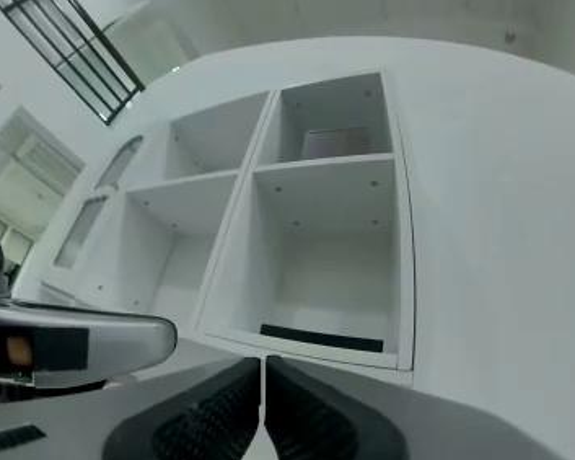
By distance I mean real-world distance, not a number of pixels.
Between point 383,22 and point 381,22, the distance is 2 cm.
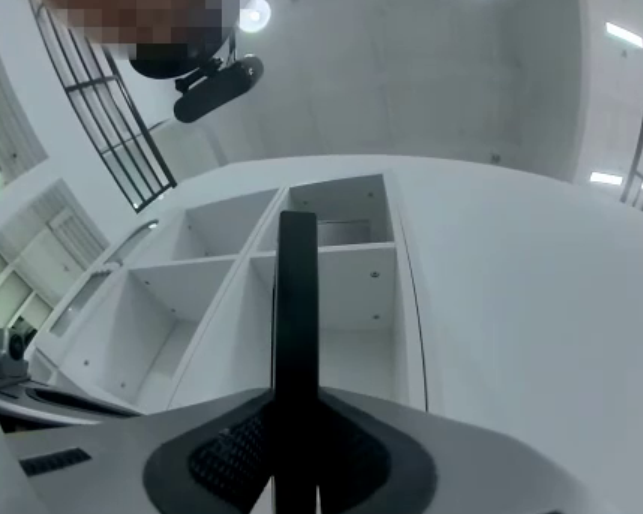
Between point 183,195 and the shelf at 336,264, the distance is 238 cm.
